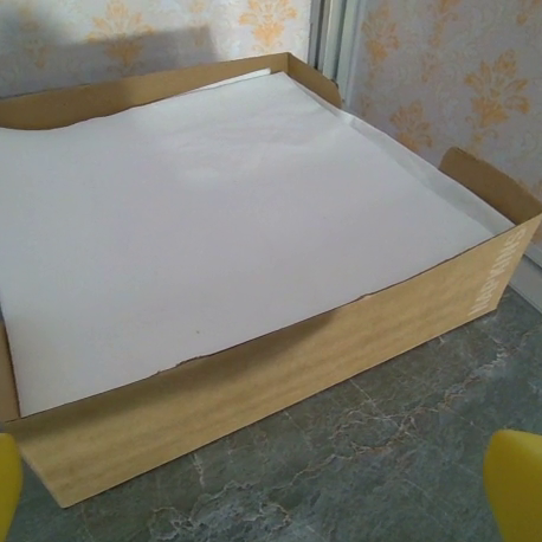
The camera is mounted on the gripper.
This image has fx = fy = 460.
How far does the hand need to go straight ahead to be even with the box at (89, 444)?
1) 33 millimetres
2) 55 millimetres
1) 33 millimetres
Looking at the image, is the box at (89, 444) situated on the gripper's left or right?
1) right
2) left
2) left
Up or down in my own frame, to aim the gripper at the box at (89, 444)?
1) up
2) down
2) down
